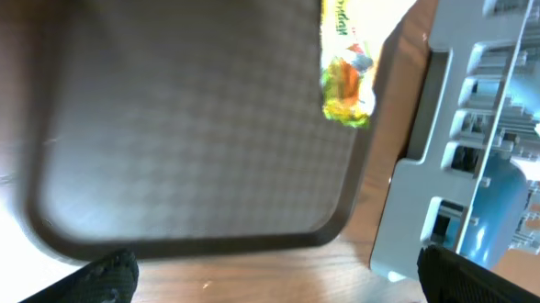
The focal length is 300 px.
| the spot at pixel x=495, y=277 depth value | 6.8 cm |
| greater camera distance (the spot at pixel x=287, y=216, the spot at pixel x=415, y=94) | The spot at pixel x=415, y=94 |
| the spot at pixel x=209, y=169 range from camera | 24.2 cm |
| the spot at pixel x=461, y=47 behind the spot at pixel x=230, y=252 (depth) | 8.4 cm |
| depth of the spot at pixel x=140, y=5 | 18.9 cm |
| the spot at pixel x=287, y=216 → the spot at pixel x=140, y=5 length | 21.8 cm |
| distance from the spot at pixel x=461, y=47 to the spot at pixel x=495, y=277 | 37.3 cm |
